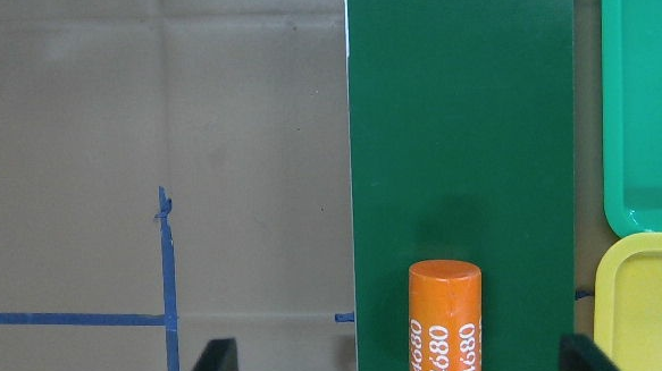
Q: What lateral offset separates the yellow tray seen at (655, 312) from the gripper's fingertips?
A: It's 23 centimetres right.
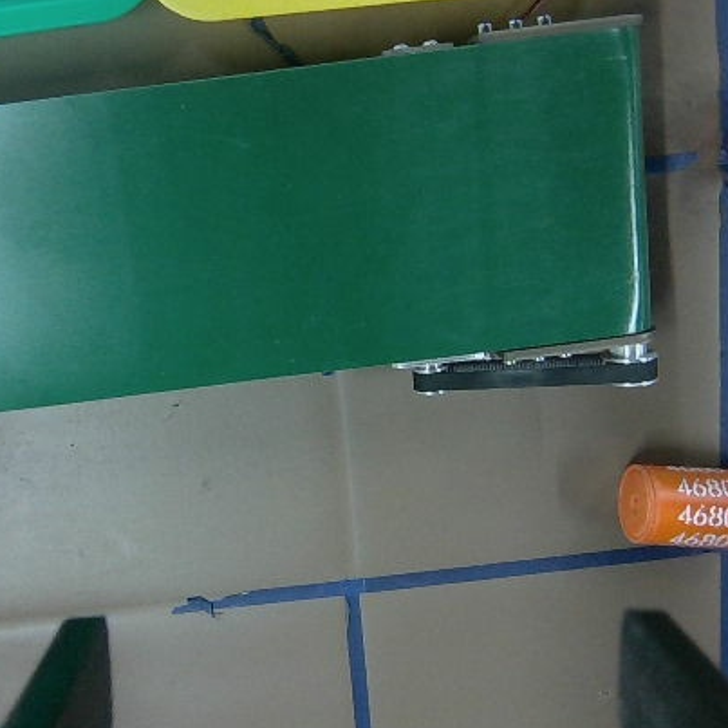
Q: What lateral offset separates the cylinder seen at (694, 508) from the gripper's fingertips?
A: It's 21 centimetres right.
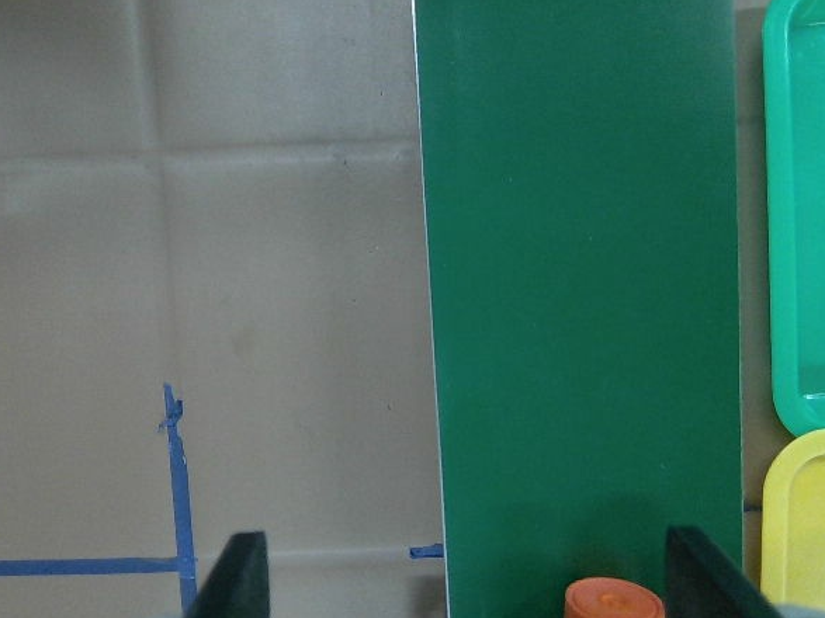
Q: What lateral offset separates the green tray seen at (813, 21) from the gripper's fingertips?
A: It's 21 centimetres right.
